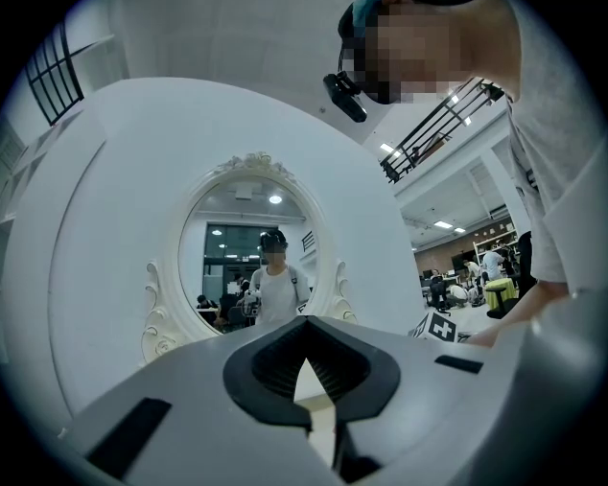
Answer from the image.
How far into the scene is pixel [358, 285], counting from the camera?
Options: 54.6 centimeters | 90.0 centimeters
54.6 centimeters
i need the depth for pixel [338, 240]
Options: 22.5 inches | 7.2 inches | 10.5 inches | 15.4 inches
22.5 inches
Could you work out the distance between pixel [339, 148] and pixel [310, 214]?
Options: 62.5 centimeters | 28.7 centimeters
62.5 centimeters
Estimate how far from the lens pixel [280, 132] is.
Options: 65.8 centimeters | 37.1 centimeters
65.8 centimeters
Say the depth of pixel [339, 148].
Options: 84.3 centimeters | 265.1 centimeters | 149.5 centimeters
84.3 centimeters
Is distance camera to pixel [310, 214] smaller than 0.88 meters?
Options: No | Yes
Yes
